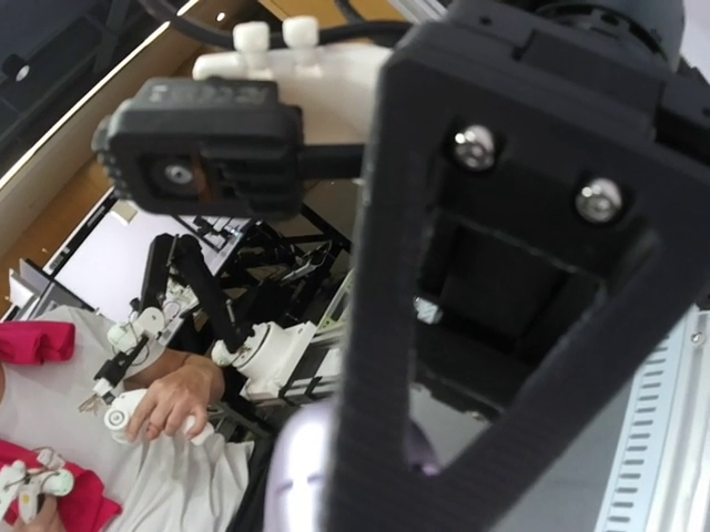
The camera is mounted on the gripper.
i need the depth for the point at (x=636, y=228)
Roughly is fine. 0.08 meters
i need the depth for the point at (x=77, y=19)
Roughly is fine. 3.64 meters
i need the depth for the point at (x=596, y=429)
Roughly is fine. 0.42 meters
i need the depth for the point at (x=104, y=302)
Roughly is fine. 2.35 meters
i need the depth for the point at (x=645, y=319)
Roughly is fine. 0.07 meters
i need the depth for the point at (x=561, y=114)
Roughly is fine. 0.08 meters
